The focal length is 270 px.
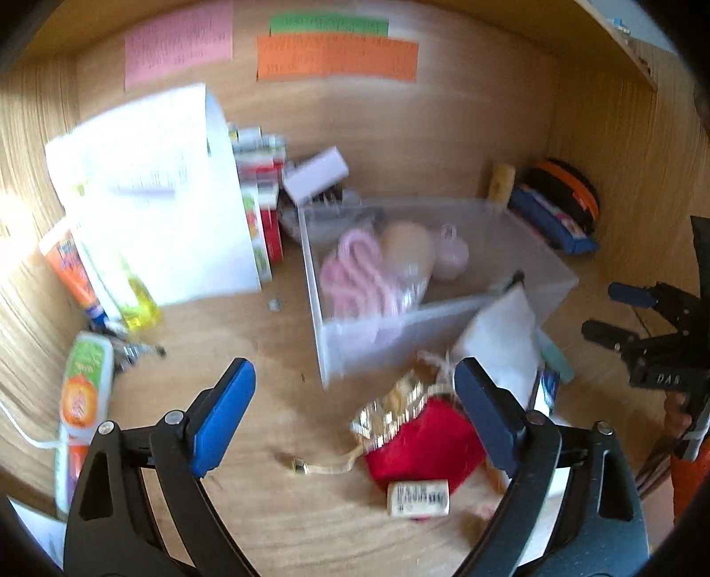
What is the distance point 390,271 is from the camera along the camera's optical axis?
0.231 m

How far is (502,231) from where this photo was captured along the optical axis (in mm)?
312

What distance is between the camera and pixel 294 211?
0.967ft

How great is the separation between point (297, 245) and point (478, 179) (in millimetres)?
337

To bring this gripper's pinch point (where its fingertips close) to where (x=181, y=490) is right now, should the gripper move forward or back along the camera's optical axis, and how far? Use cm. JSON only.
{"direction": "back", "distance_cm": 9.2}

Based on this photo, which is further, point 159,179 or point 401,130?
point 401,130

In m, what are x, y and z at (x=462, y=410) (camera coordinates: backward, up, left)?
(-0.166, -0.087, -0.075)

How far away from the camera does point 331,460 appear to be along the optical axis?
0.541 feet

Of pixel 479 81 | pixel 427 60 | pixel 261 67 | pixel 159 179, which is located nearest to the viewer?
pixel 159 179

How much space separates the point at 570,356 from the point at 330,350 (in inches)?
10.40

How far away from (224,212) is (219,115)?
9.3 cm

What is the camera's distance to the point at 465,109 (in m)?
0.334

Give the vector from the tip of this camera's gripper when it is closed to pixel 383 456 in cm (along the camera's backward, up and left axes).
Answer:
(-2.2, -7.6, -1.9)

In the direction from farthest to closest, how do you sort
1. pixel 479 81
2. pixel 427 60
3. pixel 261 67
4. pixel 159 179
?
pixel 479 81
pixel 427 60
pixel 261 67
pixel 159 179

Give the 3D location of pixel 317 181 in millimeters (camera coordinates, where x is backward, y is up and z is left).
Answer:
(-287, 117, 42)

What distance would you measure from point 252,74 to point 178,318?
29.6 cm

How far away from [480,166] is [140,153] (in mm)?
482

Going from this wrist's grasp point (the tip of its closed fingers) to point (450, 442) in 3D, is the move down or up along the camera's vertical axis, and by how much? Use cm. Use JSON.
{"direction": "down", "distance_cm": 7.1}

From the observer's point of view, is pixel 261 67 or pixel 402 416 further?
pixel 261 67

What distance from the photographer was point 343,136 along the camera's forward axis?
327 millimetres

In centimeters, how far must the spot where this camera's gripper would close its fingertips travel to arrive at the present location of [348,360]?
6.7

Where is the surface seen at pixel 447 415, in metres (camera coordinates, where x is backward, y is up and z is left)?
(-0.162, -0.087, -0.063)

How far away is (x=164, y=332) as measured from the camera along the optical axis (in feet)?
0.770

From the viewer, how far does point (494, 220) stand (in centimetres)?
32.4

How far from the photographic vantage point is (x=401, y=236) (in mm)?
251

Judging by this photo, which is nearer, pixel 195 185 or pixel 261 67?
pixel 195 185

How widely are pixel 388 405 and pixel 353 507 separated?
7.9 cm
